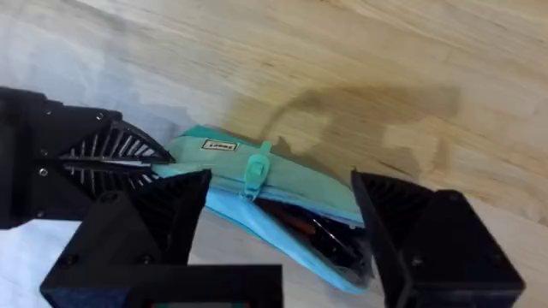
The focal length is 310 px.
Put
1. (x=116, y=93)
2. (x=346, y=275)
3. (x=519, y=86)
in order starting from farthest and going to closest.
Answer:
(x=116, y=93), (x=519, y=86), (x=346, y=275)

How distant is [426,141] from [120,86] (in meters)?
0.35

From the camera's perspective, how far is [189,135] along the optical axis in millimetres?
313

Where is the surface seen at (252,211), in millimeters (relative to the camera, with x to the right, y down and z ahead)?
(-20, 50, 249)

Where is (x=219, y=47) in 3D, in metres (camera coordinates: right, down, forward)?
(-0.064, -0.114, 0.348)

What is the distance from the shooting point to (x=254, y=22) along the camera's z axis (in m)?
0.34

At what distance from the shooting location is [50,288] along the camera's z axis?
0.328 ft

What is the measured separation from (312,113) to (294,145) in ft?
0.13

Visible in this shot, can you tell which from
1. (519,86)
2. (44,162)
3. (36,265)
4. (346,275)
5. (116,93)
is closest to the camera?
(44,162)

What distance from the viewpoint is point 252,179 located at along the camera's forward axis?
0.808 feet

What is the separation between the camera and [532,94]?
0.31m

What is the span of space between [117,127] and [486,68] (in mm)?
348

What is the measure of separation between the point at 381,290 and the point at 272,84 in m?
0.26

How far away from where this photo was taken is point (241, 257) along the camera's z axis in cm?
36.1

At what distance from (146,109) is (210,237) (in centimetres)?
16.6

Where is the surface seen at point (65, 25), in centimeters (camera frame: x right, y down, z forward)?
(-25.1, -14.7, 37.1)

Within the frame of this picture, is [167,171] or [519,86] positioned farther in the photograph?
[519,86]

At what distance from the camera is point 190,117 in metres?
0.36

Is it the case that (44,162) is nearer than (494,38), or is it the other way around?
(44,162)

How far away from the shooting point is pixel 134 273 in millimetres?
103

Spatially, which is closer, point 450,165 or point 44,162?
point 44,162

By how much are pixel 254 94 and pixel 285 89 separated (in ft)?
0.11

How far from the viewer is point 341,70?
13.13 inches
